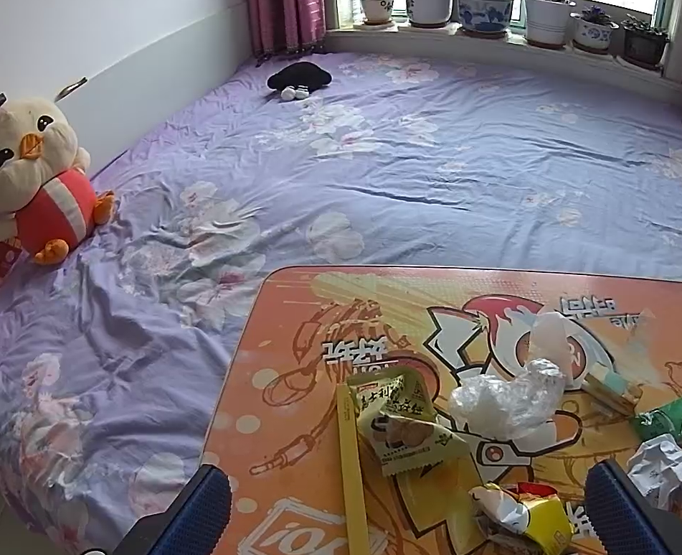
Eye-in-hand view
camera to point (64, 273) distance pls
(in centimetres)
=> About 91.0 centimetres
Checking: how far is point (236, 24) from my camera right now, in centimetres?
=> About 163.5 centimetres
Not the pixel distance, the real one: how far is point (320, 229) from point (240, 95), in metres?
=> About 0.988 metres
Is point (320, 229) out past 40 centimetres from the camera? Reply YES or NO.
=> YES
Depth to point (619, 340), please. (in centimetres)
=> About 33.9 centimetres
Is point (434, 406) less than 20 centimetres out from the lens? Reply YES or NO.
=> NO
